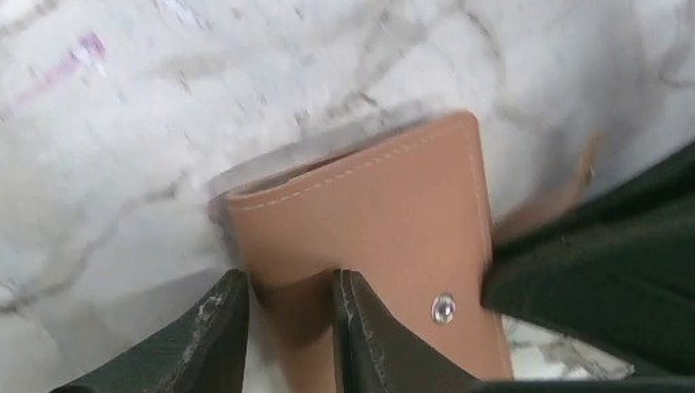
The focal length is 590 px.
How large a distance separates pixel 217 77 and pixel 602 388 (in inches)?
4.82

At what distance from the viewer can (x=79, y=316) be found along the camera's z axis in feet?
0.446

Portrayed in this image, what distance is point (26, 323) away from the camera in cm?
13.0

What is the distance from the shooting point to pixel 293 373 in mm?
156

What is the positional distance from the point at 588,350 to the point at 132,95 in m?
0.201

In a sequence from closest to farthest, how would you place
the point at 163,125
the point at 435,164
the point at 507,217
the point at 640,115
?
the point at 163,125 < the point at 435,164 < the point at 507,217 < the point at 640,115

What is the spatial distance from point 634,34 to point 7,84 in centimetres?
19.9

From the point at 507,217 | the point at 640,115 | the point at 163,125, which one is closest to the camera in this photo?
the point at 163,125

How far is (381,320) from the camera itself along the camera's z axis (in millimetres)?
105

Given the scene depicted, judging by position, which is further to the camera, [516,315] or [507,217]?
[507,217]

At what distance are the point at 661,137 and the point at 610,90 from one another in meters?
0.039

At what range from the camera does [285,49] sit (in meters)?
0.148

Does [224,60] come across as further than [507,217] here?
No

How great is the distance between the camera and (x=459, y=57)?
0.577 ft

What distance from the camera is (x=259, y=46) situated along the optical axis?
14.5 cm

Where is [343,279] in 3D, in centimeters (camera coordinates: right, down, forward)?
(-0.1, 1.9, 13.3)

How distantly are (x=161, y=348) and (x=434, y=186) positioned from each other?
92 millimetres

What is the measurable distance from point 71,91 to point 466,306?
124 mm

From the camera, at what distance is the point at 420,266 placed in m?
0.165

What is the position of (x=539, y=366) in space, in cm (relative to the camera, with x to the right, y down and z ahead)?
(7.4, 6.5, 22.6)

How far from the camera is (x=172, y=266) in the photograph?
0.145 m

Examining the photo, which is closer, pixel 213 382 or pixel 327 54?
pixel 213 382

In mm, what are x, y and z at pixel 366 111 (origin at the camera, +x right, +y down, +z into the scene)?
(5, -23, 164)
